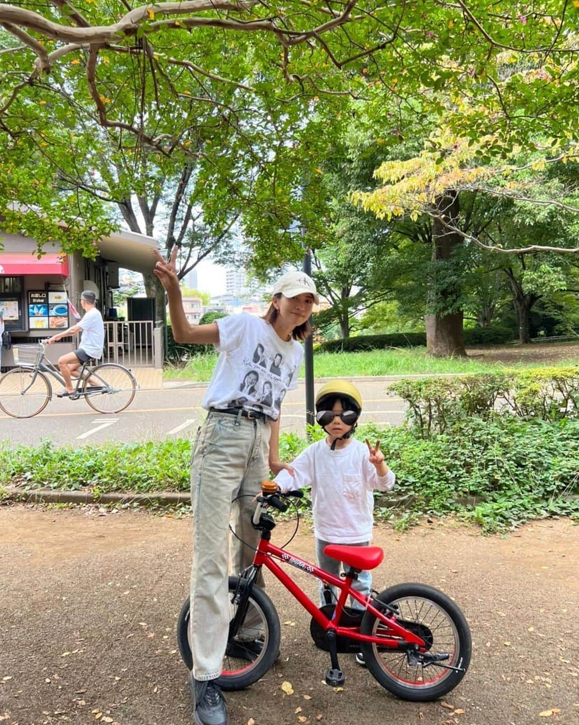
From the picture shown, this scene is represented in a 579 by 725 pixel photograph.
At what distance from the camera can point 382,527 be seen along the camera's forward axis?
4.49 metres

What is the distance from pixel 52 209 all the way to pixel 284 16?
8.60 ft

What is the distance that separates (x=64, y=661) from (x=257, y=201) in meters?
3.52

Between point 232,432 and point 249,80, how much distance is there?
4.05 meters

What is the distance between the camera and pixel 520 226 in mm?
15408

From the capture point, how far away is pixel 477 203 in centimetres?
1699

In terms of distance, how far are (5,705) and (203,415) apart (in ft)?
21.6

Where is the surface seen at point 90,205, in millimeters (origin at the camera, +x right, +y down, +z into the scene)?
(-1866, -1470, 5079)

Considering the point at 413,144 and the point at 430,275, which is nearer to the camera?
the point at 413,144

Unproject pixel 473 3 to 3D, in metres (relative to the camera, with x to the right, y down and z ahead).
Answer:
(1.19, -2.32, 3.52)

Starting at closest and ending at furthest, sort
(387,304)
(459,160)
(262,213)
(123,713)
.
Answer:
(123,713) < (262,213) < (459,160) < (387,304)

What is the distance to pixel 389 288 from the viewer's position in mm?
19538

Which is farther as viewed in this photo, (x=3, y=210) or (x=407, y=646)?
(x=3, y=210)

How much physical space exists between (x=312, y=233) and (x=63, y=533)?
3.30m

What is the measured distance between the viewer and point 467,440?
520cm

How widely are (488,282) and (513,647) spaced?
2186 cm

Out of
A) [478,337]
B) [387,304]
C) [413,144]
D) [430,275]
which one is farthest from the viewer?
[387,304]

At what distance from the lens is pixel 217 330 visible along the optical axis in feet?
7.86

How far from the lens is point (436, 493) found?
4783 millimetres

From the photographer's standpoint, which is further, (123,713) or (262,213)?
(262,213)

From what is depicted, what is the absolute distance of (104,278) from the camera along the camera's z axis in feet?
77.9

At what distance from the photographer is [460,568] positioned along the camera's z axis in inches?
146

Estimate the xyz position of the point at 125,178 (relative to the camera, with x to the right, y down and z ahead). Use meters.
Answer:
(-1.50, -1.69, 4.97)
